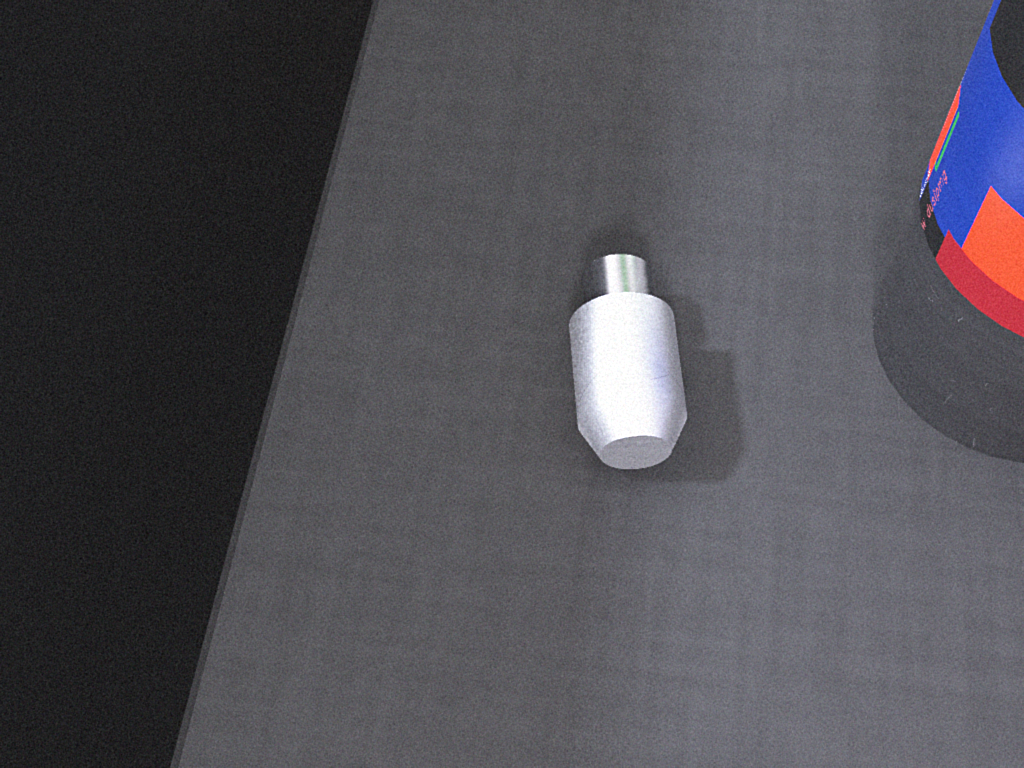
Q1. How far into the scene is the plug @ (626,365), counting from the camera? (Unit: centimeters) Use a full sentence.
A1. Along the camera's viewing axis, the plug @ (626,365) is 26.6 cm out.

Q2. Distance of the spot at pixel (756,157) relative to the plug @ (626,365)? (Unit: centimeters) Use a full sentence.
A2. Measured point to point, the plug @ (626,365) and the spot at pixel (756,157) are 8.0 cm apart.

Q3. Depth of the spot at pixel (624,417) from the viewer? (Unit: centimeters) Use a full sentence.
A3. From the lens, the spot at pixel (624,417) is about 26.3 cm away.

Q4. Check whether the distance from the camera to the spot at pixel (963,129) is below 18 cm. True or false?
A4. False

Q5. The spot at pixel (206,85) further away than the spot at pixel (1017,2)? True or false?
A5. True

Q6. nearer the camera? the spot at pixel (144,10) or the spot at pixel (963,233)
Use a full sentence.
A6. Of the spot at pixel (144,10) and the spot at pixel (963,233), the shallower in depth is the spot at pixel (963,233).

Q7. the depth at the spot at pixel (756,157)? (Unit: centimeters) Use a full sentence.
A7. The distance between the lens and the spot at pixel (756,157) is 32.0 cm.

